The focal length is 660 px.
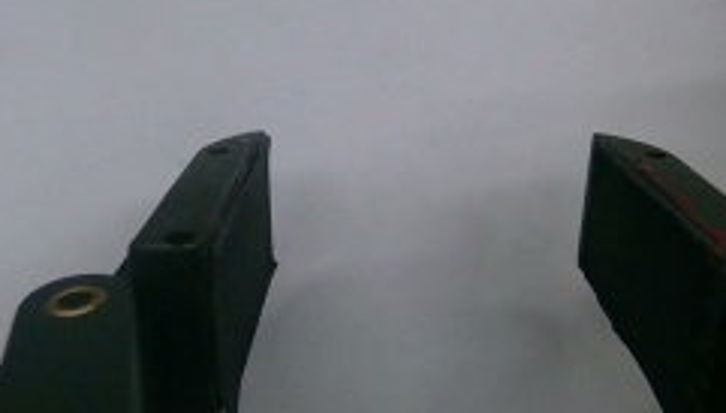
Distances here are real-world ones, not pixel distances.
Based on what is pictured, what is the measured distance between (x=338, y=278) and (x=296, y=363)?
0.054 ft

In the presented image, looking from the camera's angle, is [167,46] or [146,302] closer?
[146,302]

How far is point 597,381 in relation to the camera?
110 millimetres

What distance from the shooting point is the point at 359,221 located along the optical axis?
12.4cm

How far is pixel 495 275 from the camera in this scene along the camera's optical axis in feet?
0.39

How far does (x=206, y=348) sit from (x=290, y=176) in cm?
6.0

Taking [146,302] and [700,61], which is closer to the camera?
[146,302]

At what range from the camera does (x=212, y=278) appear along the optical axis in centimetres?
7.2

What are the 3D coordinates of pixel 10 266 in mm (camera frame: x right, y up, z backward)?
(-64, -11, -119)

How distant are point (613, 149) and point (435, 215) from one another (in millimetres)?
42

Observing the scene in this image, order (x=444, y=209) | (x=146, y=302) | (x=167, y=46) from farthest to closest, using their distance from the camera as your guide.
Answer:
(x=167, y=46), (x=444, y=209), (x=146, y=302)

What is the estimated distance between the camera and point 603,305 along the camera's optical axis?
111 mm

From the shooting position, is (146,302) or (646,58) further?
(646,58)

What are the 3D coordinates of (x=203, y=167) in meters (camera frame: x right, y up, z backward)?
(-0.022, 0.005, -0.088)

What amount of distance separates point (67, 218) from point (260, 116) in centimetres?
4.2

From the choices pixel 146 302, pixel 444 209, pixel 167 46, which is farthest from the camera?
pixel 167 46

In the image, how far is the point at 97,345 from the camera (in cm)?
6.3

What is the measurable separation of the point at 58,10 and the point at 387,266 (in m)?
0.10

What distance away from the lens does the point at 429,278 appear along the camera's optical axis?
119 millimetres

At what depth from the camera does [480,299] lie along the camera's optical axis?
11.7 centimetres

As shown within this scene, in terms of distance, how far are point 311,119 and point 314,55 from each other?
18 millimetres

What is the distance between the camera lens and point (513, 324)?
0.11m

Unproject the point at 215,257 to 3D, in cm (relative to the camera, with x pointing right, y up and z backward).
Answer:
(-1.6, -0.5, -7.2)
